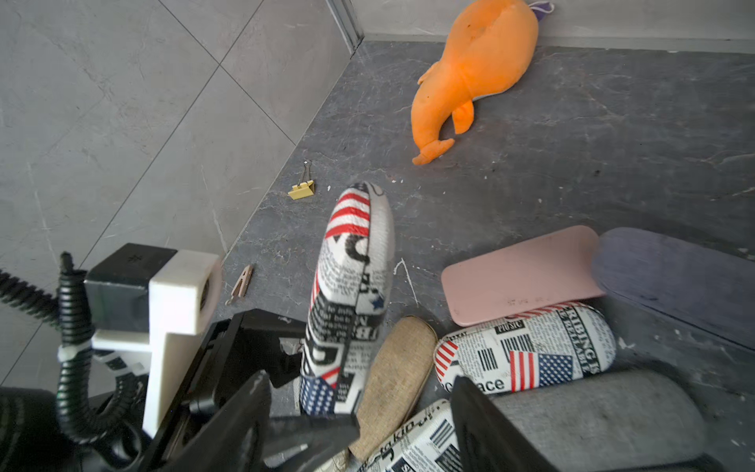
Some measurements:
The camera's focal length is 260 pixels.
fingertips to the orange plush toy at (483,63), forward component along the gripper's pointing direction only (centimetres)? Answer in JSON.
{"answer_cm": 35.2}

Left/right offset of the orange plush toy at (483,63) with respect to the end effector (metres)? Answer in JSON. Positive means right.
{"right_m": 0.158}

